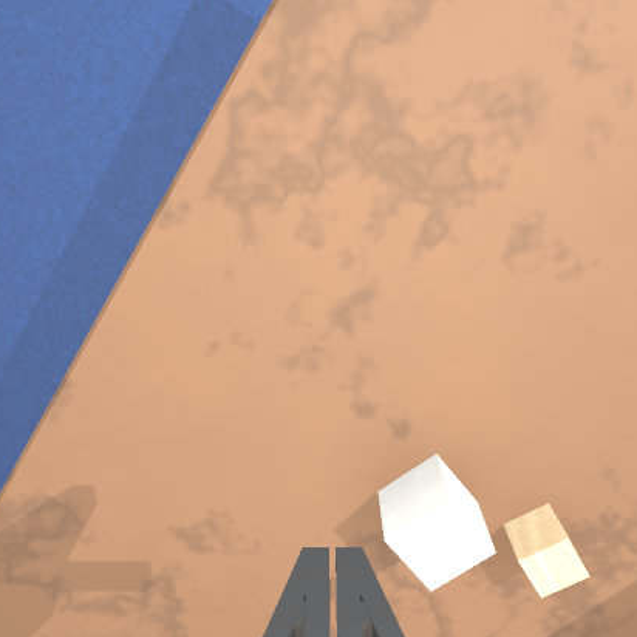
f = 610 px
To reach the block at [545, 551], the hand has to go right.
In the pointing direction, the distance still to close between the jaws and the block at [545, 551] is 5.0 inches.
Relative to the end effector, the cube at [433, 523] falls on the right.
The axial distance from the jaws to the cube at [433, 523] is 4.6 inches.
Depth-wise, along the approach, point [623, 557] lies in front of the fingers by 5.8 inches.
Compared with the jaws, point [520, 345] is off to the right.
